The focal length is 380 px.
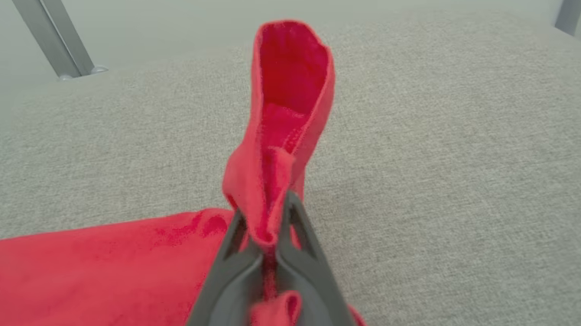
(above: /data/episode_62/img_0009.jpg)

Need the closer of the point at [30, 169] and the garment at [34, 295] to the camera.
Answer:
the garment at [34, 295]
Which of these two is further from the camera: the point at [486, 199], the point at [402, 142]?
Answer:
the point at [402, 142]
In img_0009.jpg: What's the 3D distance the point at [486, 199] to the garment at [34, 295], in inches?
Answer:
8.7 inches
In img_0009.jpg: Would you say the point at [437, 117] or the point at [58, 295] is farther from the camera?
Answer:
the point at [437, 117]
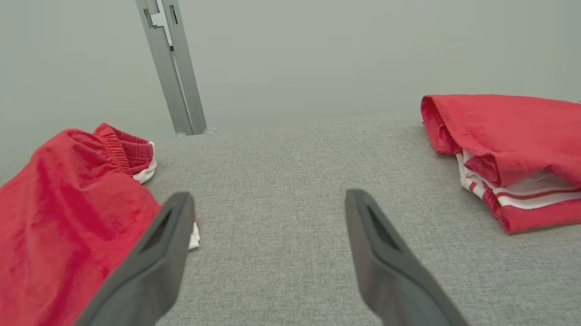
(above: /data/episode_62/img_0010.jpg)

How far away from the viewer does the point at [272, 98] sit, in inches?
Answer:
31.5 inches
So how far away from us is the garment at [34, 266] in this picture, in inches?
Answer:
8.4 inches
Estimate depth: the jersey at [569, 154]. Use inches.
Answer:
11.4 inches
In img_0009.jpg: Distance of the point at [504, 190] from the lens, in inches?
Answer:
7.9 inches
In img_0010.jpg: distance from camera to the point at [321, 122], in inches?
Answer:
19.4 inches
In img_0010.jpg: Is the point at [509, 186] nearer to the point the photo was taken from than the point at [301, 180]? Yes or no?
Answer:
yes
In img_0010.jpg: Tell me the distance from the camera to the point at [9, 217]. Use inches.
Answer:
10.0 inches
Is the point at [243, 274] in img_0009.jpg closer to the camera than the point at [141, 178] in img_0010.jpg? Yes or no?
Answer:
yes
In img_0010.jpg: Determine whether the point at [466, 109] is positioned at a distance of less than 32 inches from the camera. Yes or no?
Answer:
yes
